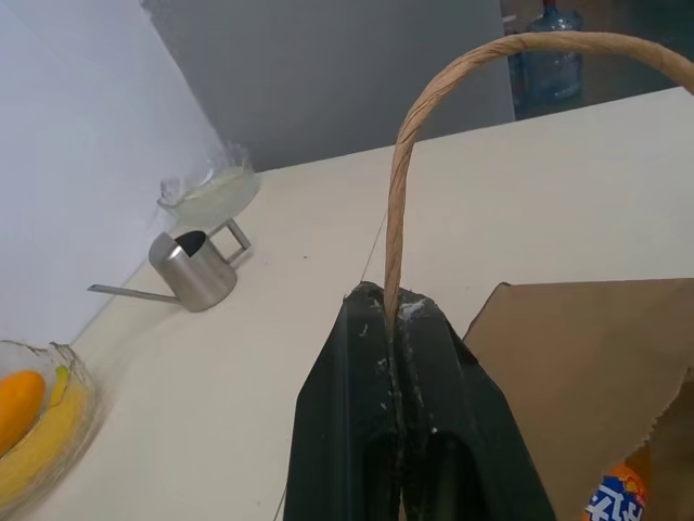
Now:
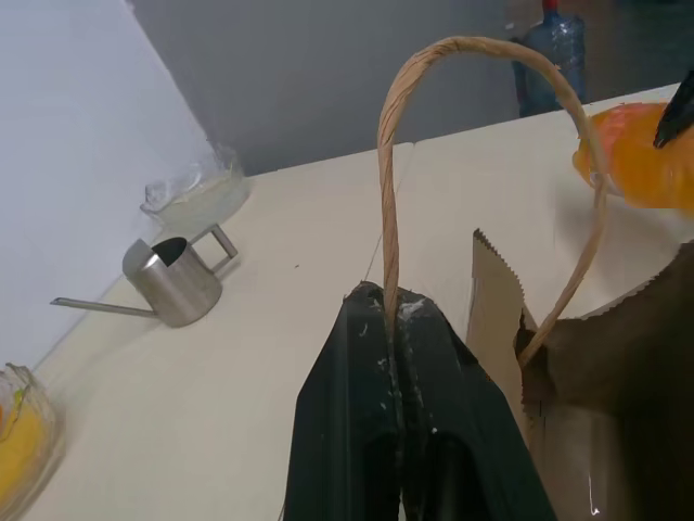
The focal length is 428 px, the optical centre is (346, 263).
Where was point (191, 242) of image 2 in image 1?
[209, 235]
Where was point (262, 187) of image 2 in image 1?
[271, 183]
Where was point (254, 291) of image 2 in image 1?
[266, 279]
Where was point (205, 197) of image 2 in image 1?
[219, 192]
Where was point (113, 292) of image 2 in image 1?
[136, 278]
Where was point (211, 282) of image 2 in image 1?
[227, 271]
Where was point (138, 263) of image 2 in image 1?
[163, 254]
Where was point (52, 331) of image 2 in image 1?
[82, 315]
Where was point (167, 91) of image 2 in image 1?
[181, 92]
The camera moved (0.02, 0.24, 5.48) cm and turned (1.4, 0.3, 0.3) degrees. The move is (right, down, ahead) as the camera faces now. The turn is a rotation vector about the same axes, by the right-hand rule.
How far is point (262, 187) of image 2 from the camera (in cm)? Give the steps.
In image 1: (271, 183)
Lens distortion: small
Without the rotation = (271, 183) rotated by (-1.4, -0.3, -0.3) degrees = (269, 194)
Shift in x = 269 - 262 = 7 px, too small to triangulate
Estimated depth ≈ 69.4 cm
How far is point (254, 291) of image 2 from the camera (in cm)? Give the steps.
In image 1: (266, 279)
Lens distortion: small
Without the rotation = (266, 279) rotated by (-1.4, -0.3, -0.3) degrees = (264, 290)
Shift in x = 264 - 254 = 10 px
Pixels from centre = 264 - 346 = -82 px
Depth = (focal length × move right - pixels from centre × move ahead) / shift = (428 × 0.02 - (-82) × 5.48) / 10 = (8.56 - (-449.36)) / 10 = 457.92 / 10 = 45.8 cm
